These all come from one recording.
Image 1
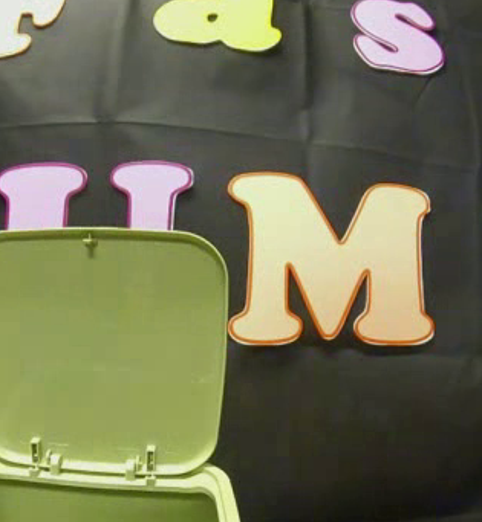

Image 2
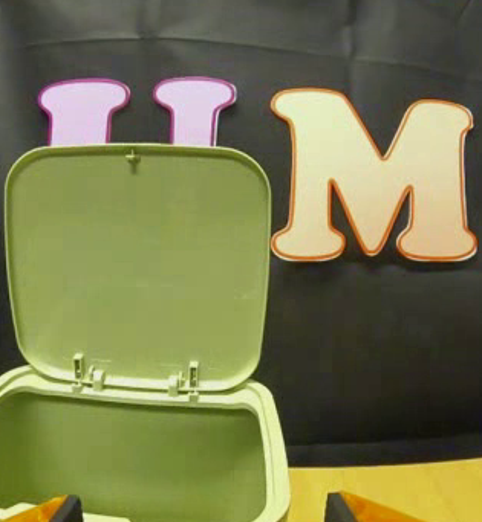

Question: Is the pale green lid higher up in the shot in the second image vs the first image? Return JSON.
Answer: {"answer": "yes"}

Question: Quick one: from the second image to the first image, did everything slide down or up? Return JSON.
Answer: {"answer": "down"}

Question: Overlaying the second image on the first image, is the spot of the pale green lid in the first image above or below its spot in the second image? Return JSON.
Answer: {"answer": "below"}

